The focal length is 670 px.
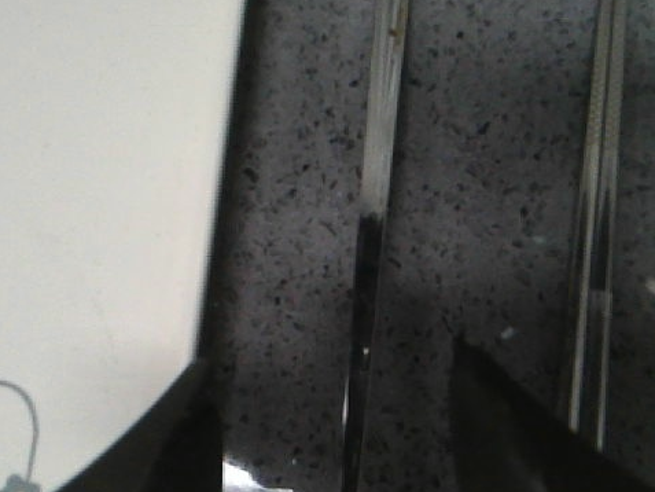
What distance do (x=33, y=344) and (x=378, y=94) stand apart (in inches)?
4.32

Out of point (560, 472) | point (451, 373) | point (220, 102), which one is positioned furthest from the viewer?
point (220, 102)

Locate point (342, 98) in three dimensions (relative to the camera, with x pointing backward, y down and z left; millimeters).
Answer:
(-177, -39, -4)

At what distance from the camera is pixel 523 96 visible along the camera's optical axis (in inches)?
6.86

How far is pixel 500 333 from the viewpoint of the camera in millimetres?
169

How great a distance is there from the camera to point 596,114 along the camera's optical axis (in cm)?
17.0

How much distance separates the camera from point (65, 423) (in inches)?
6.80

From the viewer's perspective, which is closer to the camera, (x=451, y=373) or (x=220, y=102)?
(x=451, y=373)

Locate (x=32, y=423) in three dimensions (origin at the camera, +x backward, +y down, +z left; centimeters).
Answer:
(-17.3, 4.5, 7.4)

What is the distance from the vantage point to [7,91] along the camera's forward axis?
181 millimetres

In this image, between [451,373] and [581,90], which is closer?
[451,373]

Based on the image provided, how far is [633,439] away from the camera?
16.6 cm

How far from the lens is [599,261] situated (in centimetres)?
16.9

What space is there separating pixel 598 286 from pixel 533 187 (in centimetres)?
2.9

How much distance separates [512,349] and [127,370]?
0.317ft

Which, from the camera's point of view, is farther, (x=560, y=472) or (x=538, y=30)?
(x=538, y=30)

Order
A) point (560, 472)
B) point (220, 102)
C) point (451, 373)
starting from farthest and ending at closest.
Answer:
1. point (220, 102)
2. point (451, 373)
3. point (560, 472)

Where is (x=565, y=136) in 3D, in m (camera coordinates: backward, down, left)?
(-0.173, -0.028, -0.061)

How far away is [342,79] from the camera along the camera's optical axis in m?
0.177

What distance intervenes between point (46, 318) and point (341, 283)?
0.076m

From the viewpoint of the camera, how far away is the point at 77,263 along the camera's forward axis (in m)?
0.176

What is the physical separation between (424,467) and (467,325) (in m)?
0.036

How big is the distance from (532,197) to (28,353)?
135 mm
